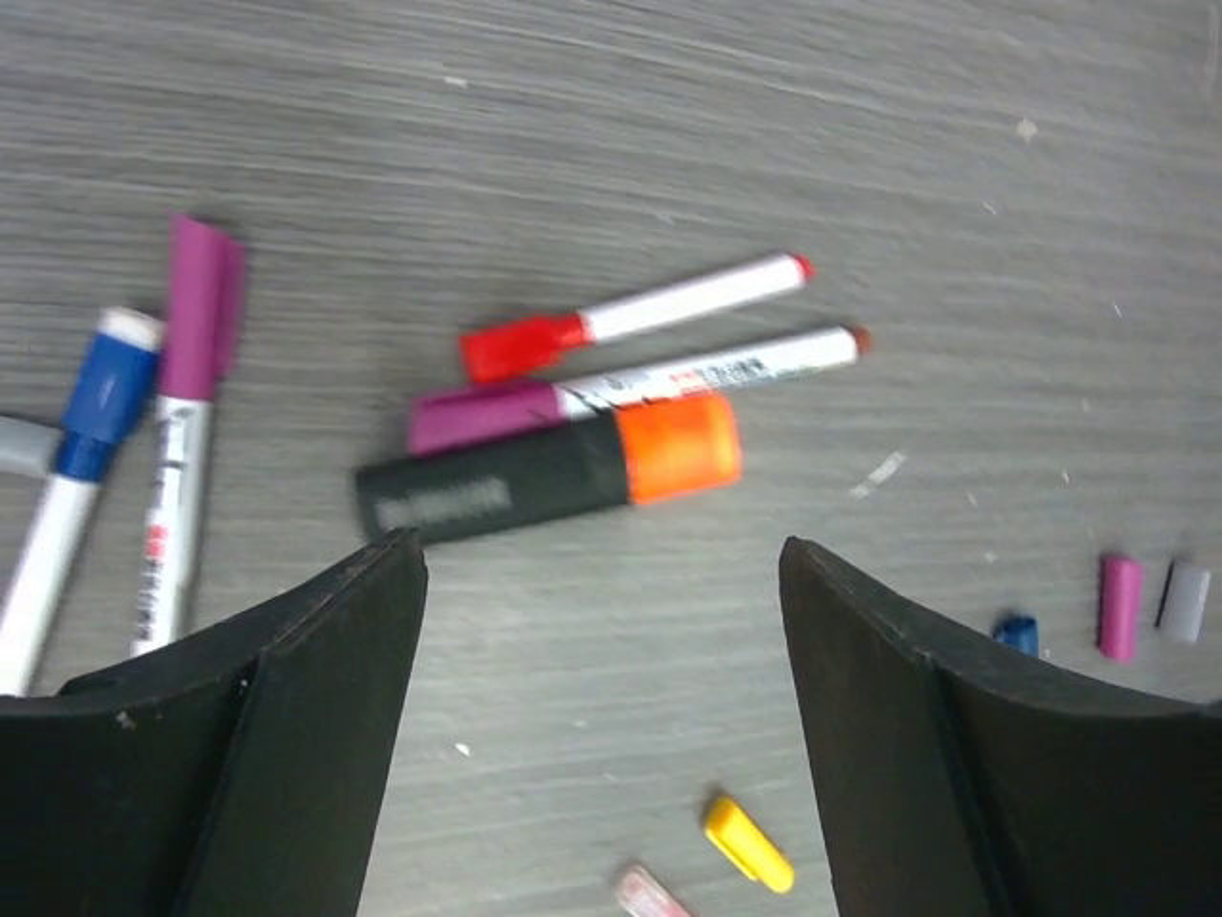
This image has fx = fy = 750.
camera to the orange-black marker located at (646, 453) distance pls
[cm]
20.6
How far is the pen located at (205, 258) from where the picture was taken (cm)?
17.2
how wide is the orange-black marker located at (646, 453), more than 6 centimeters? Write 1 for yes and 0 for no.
0
